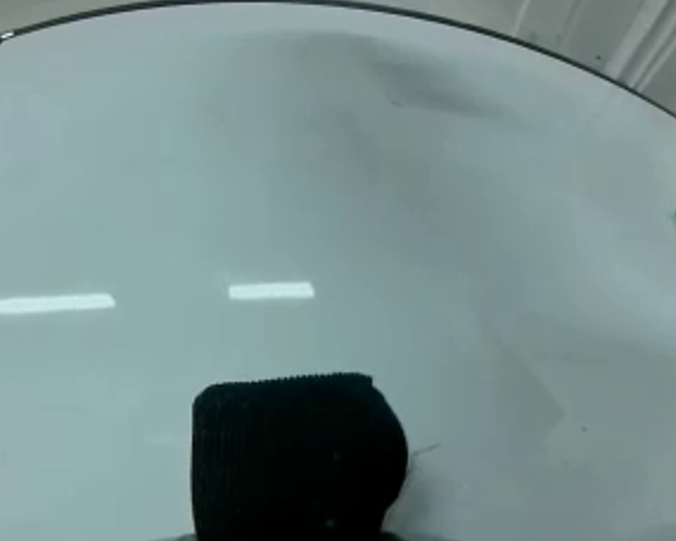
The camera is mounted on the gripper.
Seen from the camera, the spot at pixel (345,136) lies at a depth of 0.231 m.
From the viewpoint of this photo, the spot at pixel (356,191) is 0.202 m away.
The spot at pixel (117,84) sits 0.236 m from the camera.
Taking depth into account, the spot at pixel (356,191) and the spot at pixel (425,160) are 0.062 m apart.
